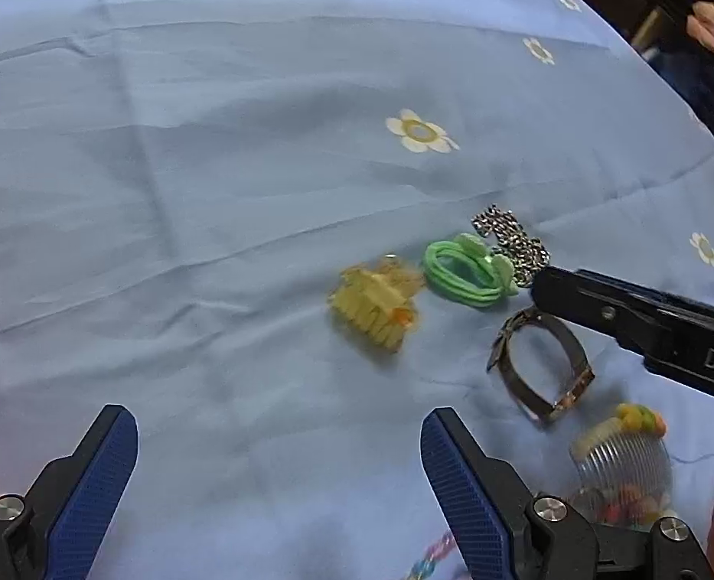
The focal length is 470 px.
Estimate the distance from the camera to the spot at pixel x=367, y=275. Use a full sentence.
In this image, the depth of the spot at pixel x=367, y=275 is roughly 21.0 centimetres.

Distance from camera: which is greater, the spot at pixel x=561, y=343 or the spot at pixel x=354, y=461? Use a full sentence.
In this photo, of the spot at pixel x=561, y=343 and the spot at pixel x=354, y=461, the more distant one is the spot at pixel x=561, y=343.

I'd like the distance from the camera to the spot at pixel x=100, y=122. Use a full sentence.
The spot at pixel x=100, y=122 lies at roughly 22.7 centimetres from the camera.

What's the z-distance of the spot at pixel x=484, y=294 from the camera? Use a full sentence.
Seen from the camera, the spot at pixel x=484, y=294 lies at a depth of 24.5 centimetres.

